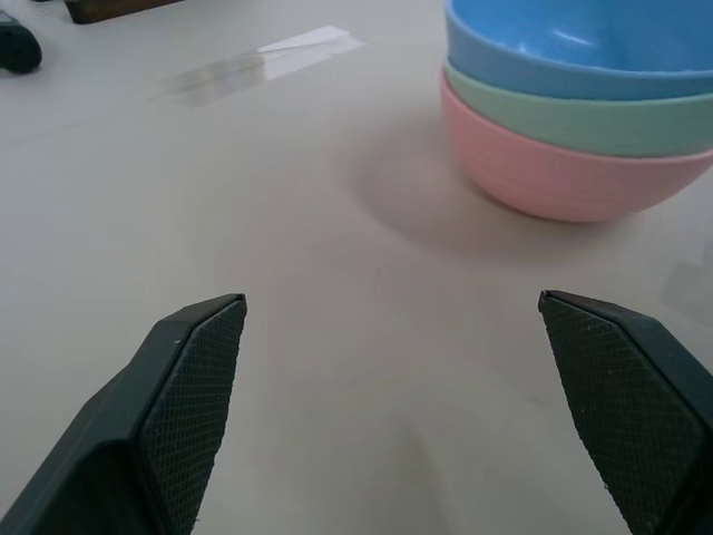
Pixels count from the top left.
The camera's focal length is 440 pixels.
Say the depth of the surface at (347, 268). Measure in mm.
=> About 208 mm.
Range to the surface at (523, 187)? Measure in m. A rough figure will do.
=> About 0.20 m.
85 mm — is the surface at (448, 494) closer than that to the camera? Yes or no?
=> No.
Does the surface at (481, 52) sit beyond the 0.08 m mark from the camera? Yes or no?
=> Yes.
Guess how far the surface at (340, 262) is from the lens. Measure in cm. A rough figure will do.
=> About 21 cm.
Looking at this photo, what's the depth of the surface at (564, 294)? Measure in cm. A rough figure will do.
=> About 10 cm.
